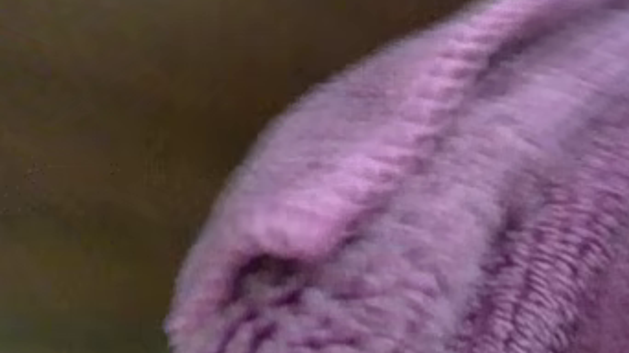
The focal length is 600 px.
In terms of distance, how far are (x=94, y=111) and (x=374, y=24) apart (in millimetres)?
40

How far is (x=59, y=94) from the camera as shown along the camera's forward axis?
0.07 metres

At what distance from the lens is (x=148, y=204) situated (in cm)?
8.0

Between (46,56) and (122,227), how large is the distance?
0.02m

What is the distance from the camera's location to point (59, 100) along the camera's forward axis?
0.07 meters

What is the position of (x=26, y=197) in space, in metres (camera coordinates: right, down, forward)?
(-0.031, 0.003, 0.071)

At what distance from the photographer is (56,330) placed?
79 mm

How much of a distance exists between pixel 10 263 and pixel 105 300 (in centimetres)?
1.3

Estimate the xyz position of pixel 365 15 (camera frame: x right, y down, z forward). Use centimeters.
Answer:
(0.8, -2.3, 8.8)

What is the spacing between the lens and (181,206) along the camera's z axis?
0.08 metres

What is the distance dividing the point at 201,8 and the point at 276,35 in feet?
0.04

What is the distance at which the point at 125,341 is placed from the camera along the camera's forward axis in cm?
8.6

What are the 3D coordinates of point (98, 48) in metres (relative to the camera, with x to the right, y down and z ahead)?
(-0.023, -0.014, 0.070)

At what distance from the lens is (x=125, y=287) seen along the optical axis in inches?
3.26

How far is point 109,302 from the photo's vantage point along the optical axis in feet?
0.27

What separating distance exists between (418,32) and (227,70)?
0.107 ft

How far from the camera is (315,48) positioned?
0.09m

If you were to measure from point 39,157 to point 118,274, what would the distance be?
1.9cm
